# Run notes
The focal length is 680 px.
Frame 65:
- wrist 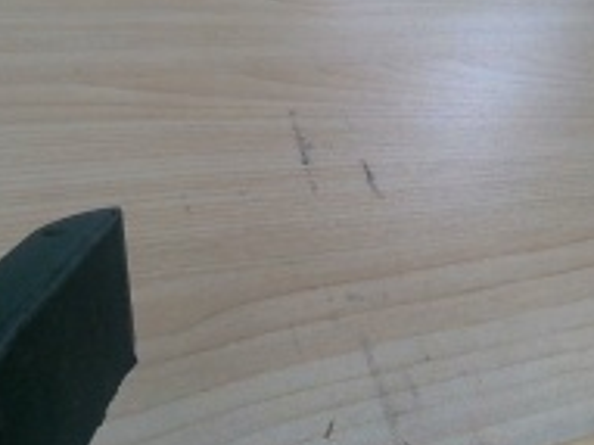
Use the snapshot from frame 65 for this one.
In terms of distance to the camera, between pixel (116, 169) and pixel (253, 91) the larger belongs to pixel (253, 91).
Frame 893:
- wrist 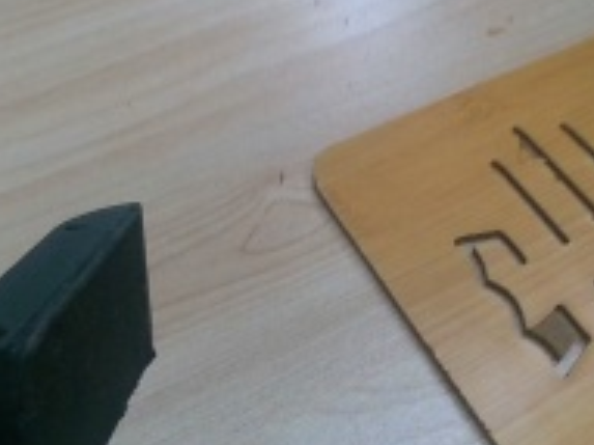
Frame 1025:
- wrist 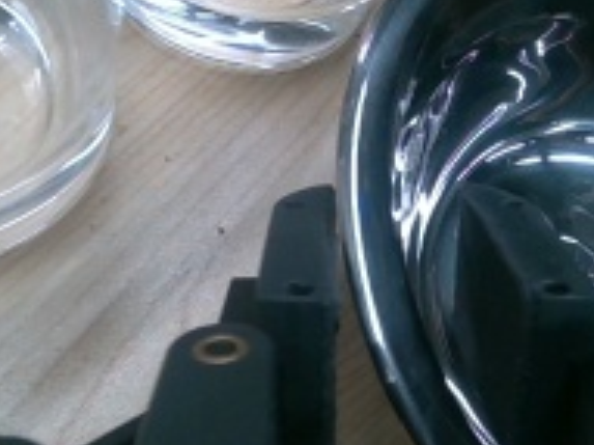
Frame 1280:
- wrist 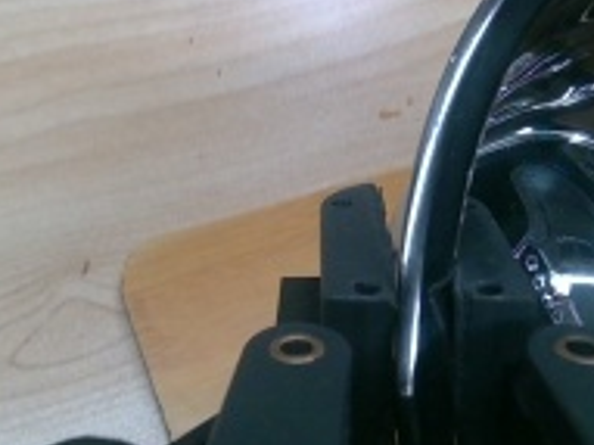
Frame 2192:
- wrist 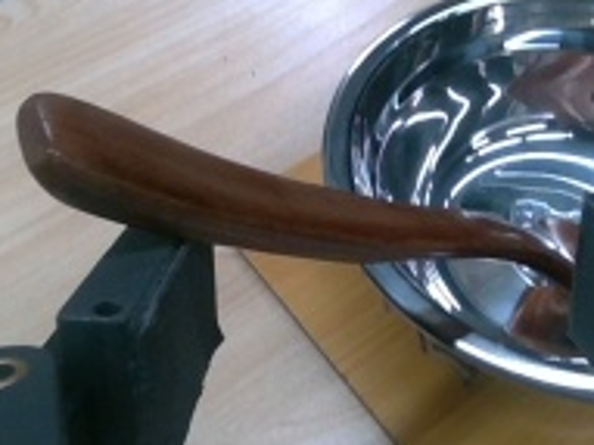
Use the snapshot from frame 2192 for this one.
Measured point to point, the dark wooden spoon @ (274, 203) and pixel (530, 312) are 12 cm apart.
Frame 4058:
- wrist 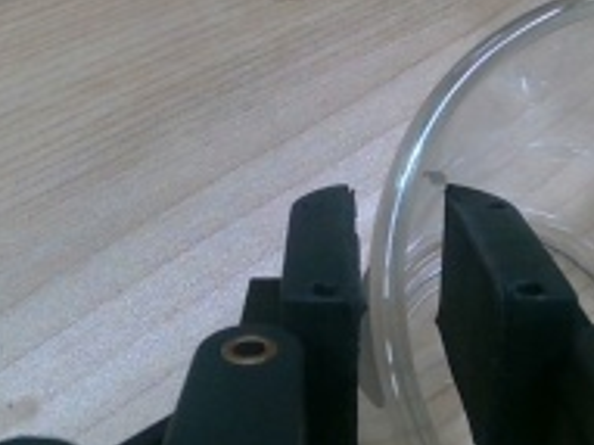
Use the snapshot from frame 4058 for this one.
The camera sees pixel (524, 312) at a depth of 8 cm.
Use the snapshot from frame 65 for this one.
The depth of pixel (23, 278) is 8 cm.
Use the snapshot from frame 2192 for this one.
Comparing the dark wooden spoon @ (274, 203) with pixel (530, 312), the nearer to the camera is the dark wooden spoon @ (274, 203).
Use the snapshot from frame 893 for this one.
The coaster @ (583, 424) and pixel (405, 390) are 4 cm apart.
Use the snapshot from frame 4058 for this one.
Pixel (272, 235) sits 15 cm from the camera.
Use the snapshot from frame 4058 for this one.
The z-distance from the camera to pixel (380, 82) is 16 cm.
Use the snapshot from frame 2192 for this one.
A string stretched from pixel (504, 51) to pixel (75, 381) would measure 17 cm.
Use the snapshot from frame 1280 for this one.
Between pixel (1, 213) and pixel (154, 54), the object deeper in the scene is pixel (154, 54).
